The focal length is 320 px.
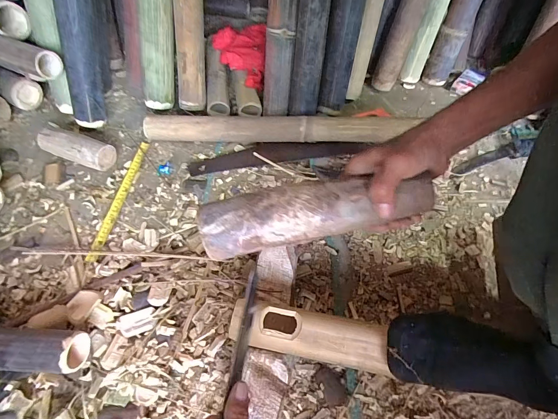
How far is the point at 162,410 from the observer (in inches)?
18.28

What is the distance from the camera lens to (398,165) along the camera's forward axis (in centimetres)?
31.6

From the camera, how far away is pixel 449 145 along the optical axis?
0.338 m

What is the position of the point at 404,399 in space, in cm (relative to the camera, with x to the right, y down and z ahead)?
(19.1, 28.7, 48.0)

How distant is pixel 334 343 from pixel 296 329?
2.12 inches

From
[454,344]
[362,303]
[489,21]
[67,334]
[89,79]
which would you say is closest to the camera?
[454,344]

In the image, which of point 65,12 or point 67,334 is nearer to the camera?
point 67,334

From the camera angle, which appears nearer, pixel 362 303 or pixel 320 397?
pixel 320 397

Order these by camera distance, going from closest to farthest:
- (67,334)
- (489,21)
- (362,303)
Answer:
(67,334), (362,303), (489,21)

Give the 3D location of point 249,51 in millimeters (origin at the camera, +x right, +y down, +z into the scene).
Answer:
(-70, -384, 785)

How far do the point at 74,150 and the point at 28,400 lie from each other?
0.447 metres

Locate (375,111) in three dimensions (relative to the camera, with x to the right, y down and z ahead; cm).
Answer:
(23.4, -23.7, 77.6)

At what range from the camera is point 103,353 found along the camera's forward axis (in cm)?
50.4

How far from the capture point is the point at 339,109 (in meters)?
0.782

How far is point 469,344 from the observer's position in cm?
40.8

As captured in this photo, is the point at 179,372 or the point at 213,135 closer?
the point at 179,372

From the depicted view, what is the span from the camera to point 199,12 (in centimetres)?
67.9

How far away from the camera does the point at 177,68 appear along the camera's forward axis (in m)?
0.737

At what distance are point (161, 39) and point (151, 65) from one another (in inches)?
2.35

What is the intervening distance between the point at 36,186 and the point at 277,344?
1.966ft

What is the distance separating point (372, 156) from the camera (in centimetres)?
34.7

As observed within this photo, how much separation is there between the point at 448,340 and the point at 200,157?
58.4cm

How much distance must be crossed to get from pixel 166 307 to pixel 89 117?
0.469 m
